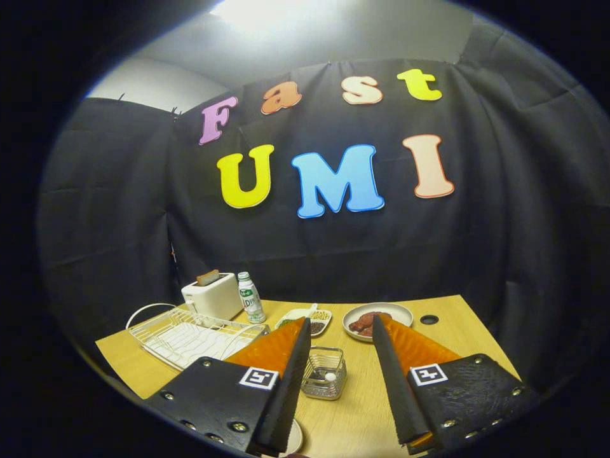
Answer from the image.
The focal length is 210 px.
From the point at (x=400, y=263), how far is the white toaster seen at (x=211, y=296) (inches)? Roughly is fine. 26 in
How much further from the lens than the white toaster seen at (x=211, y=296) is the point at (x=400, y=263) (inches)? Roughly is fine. 5 in
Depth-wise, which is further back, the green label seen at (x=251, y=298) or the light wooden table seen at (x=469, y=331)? the green label
